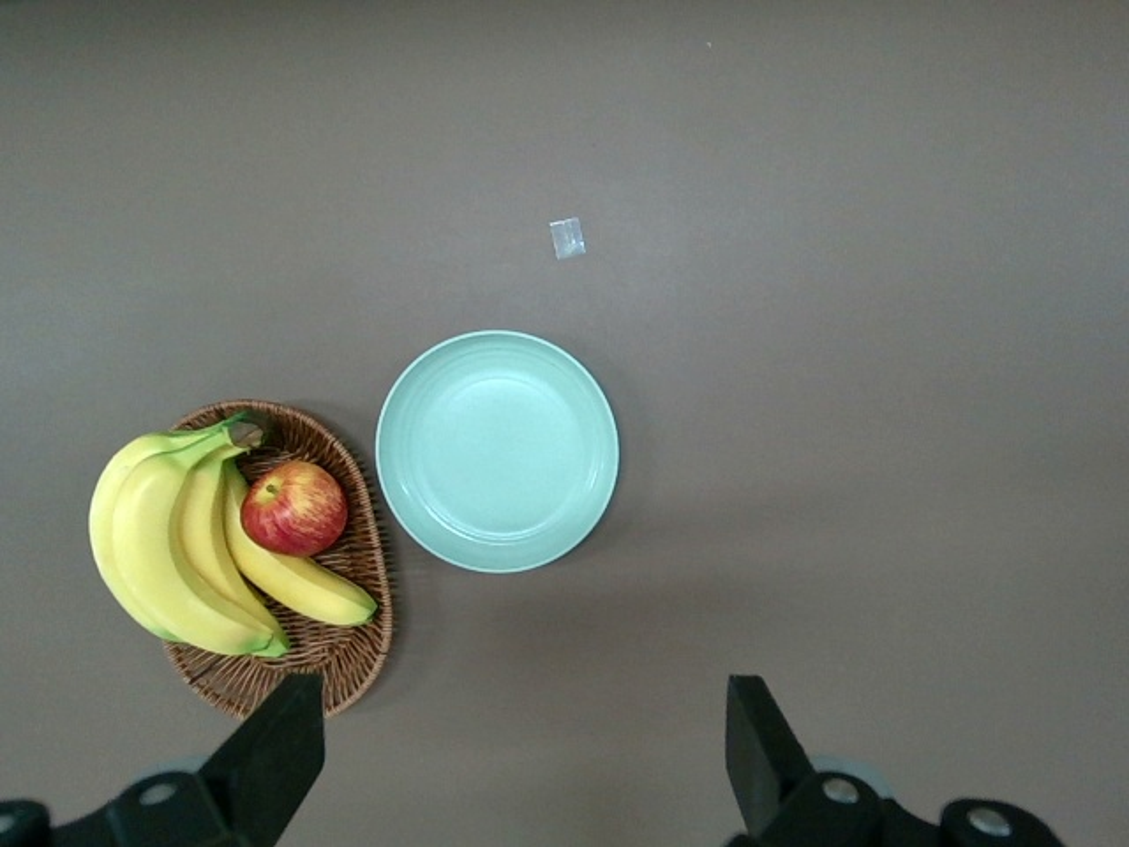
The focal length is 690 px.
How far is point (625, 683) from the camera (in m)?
0.59
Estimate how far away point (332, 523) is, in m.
0.54
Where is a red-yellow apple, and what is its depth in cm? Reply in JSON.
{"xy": [295, 510], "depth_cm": 51.7}
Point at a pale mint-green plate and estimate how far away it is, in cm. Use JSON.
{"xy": [496, 431], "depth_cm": 56.8}
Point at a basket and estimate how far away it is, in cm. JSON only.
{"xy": [346, 653], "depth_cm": 58.8}
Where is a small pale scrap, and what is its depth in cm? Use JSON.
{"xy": [567, 230], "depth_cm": 55.5}
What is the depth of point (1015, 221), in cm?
53.3
